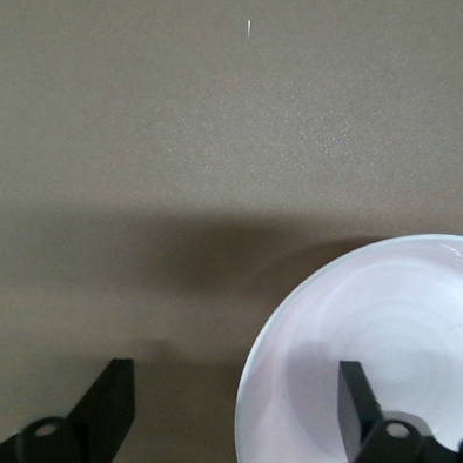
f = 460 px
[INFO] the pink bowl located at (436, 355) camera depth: 17.8cm
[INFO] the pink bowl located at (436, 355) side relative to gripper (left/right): Right
